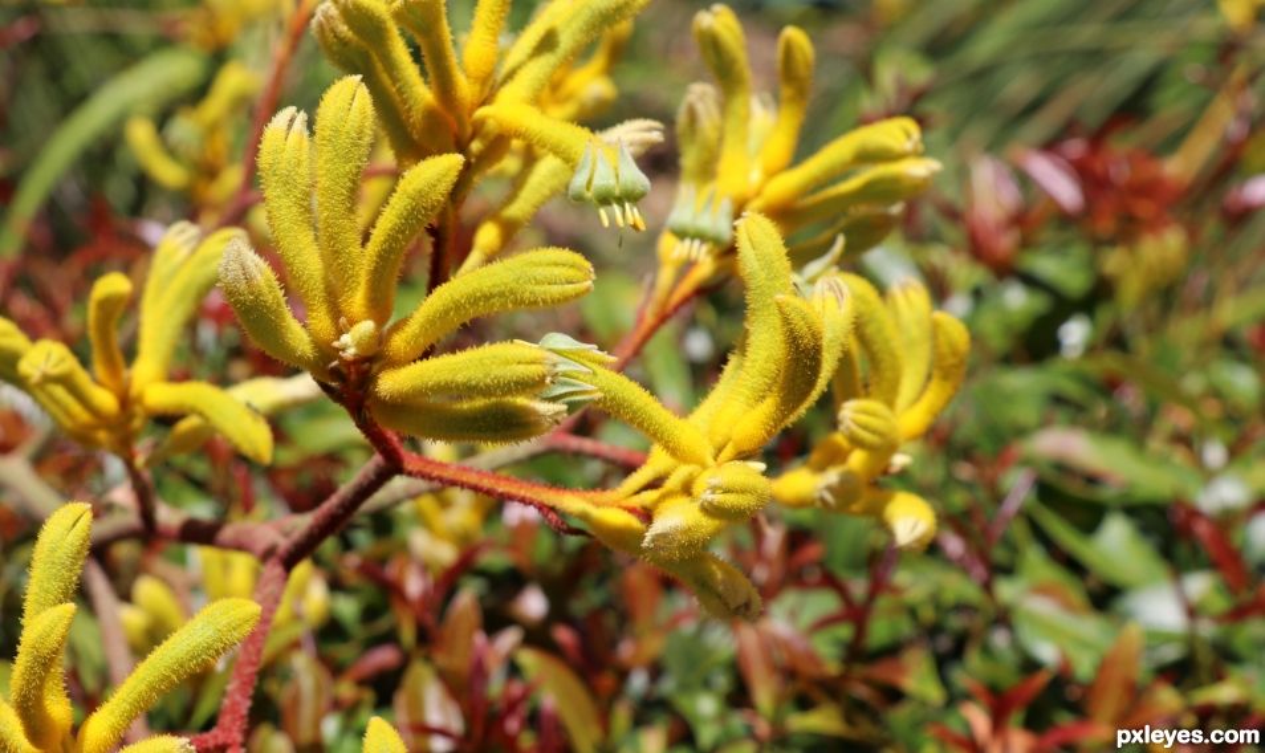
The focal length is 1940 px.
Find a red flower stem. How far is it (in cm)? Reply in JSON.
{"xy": [337, 511], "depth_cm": 32.1}
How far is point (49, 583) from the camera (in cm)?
29.6
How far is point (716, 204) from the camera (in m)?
0.36
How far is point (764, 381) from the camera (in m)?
0.31
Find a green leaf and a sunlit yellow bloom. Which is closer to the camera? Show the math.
Green leaf: pixel (1110, 468), depth ≈ 48.8 cm
Sunlit yellow bloom: pixel (371, 280), depth ≈ 29.6 cm
Compare the depths: 29.6 < 48.8
Closer: sunlit yellow bloom
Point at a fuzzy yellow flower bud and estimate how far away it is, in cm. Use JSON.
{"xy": [296, 214], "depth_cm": 29.3}
